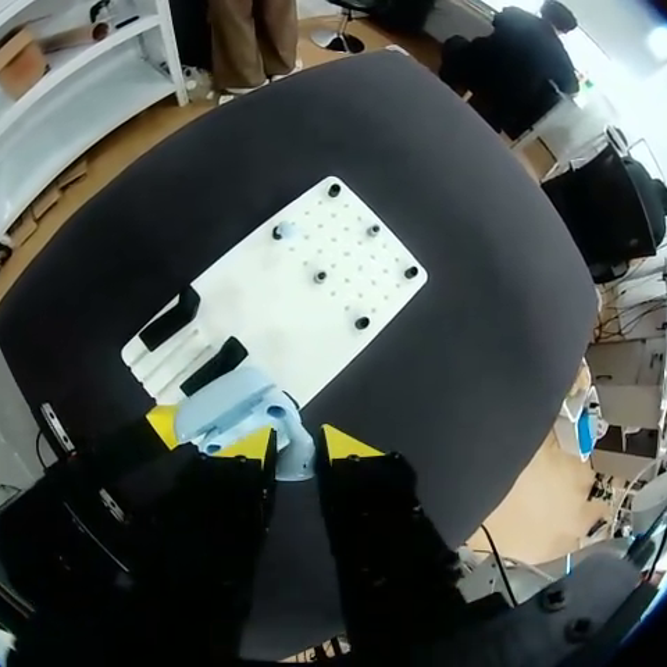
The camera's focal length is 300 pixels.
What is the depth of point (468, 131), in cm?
36.9
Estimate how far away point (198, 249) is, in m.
0.28
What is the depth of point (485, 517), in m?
0.29
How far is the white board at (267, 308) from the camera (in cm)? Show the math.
Physical size ≈ 15.9 cm
Edges: (221, 257), (331, 378)
Size in pixels = sqrt((331 - 221)^2 + (378 - 257)^2) = 164 px
Distance = focal length * physical size / size in pixels = 300 * 15.9 / 164 = 29.1 cm
